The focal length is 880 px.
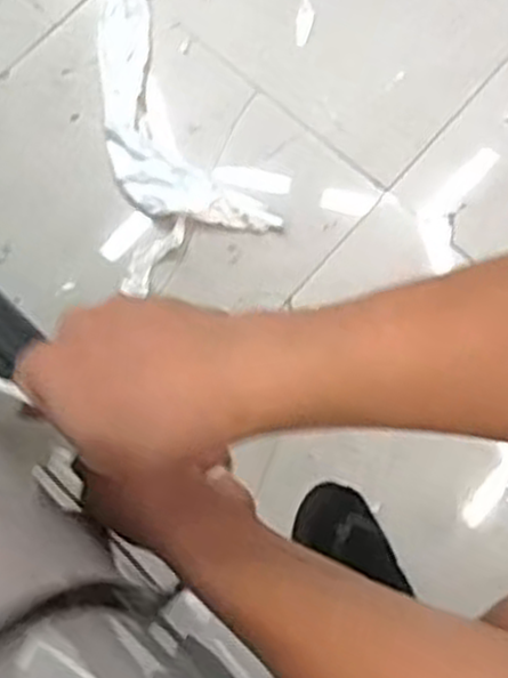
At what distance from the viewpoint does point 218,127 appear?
4.639 feet

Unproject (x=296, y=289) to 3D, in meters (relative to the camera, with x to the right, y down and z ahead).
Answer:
(0.066, -0.079, 1.350)

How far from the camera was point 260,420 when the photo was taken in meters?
0.352

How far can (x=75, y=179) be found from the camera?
1388 millimetres

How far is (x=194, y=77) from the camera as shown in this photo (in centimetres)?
142.2

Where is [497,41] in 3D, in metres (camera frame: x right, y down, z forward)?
(0.413, -0.505, 1.423)

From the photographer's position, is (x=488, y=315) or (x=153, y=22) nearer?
(x=488, y=315)

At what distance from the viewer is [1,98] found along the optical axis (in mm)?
1425

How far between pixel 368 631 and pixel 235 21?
125.1 cm

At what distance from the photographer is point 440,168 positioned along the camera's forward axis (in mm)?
1389

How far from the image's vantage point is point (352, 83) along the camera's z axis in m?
1.414

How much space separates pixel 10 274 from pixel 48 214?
0.109 metres

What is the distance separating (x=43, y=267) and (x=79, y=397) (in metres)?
1.011

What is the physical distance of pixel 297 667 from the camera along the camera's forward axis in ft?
1.229

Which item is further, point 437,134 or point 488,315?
point 437,134

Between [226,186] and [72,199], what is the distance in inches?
9.61

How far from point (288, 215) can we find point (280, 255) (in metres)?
0.066

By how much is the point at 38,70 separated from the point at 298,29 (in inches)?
17.37

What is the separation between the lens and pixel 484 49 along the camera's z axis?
141.8cm

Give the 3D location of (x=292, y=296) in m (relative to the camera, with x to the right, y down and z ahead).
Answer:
(0.060, -0.068, 1.342)
